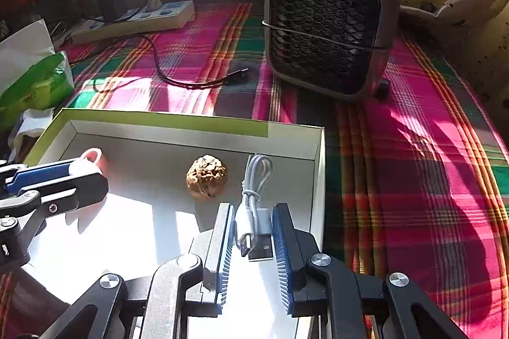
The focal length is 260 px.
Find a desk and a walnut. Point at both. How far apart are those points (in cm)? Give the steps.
Desk: at (440, 159), depth ≈ 18.2 cm
Walnut: at (207, 178), depth ≈ 15.9 cm
Difference across the image ≈ 19.5 cm
Depth difference = 18.2 − 15.9 = 2.3 cm
Straight-line distance = √(difference across the image² + depth difference²) = √(19.5² + 2.3²) = 19.6 cm
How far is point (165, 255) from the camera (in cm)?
14.7
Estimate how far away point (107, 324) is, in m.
0.048
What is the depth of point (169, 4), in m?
0.393
